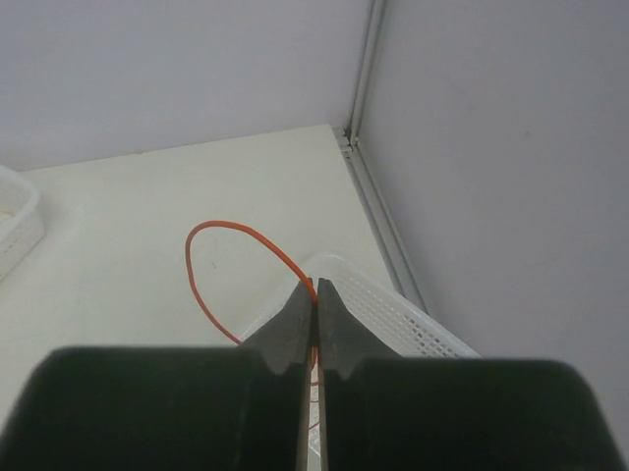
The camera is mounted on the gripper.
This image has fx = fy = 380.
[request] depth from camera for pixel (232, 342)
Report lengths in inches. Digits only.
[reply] 23.7
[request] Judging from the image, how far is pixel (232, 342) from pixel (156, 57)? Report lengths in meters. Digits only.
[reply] 0.480
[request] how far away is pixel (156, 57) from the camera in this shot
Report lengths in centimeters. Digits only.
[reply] 62.3
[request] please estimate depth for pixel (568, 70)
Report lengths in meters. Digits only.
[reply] 0.345
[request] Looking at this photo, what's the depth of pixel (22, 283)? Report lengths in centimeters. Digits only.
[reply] 62.5
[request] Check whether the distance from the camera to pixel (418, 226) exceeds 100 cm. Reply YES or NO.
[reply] NO
